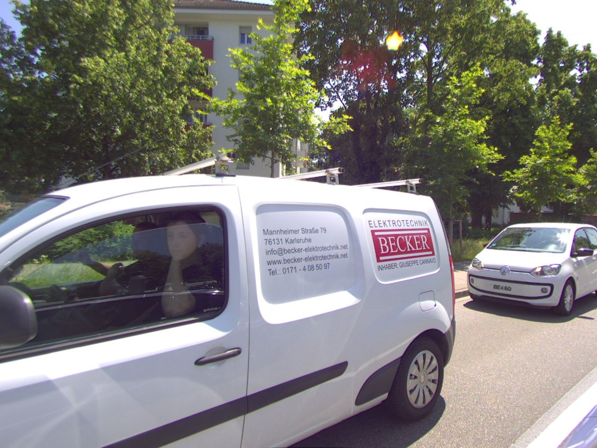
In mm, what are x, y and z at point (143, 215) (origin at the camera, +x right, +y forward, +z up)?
(-710, 1726, 38)

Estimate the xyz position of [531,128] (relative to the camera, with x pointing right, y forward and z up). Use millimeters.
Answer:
(15243, 23581, 5964)

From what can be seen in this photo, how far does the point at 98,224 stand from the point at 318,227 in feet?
4.08

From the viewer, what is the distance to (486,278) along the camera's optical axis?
6.44 meters

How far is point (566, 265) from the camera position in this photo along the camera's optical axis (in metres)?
5.84

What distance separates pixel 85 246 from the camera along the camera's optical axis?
2780mm

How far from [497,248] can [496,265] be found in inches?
24.2

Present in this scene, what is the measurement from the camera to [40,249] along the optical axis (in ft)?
4.76

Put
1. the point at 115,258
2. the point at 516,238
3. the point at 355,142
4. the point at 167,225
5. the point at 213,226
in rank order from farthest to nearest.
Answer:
the point at 355,142, the point at 516,238, the point at 115,258, the point at 213,226, the point at 167,225

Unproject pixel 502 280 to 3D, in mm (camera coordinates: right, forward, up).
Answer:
(3476, 6184, -923)

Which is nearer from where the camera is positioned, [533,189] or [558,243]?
[558,243]

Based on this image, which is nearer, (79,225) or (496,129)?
(79,225)

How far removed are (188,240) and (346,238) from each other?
102 centimetres

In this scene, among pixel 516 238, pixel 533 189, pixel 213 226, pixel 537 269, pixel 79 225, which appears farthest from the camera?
pixel 533 189

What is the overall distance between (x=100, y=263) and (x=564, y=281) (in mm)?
6368

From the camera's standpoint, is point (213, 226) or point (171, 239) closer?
point (171, 239)

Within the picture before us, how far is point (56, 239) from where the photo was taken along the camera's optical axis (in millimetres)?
1505

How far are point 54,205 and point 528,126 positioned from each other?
2753cm

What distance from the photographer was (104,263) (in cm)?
286

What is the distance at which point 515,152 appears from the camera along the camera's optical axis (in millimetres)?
23193

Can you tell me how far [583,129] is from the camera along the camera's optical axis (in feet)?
99.7

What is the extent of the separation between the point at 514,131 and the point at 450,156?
18.0 meters

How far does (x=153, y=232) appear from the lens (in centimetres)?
172
